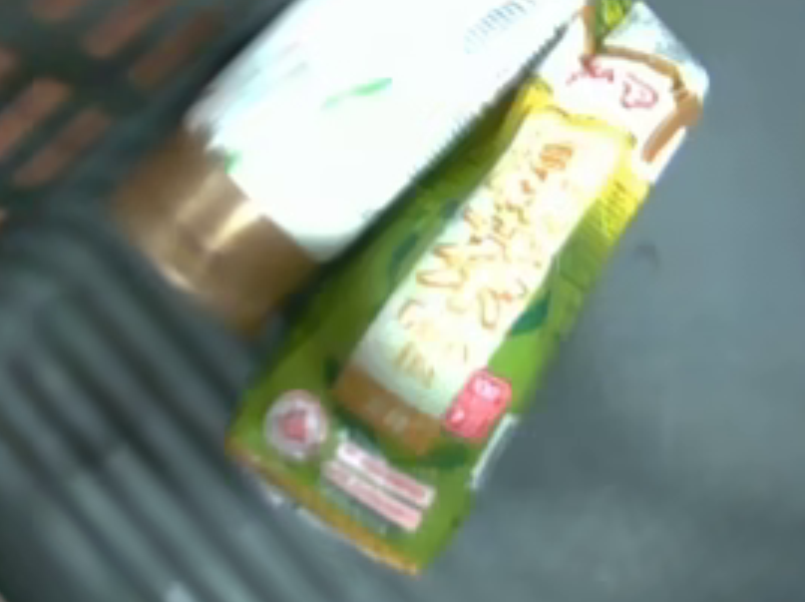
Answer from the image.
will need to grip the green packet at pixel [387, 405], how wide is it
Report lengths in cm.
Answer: 4.8cm
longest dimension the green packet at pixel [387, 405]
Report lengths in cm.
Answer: 13.9cm
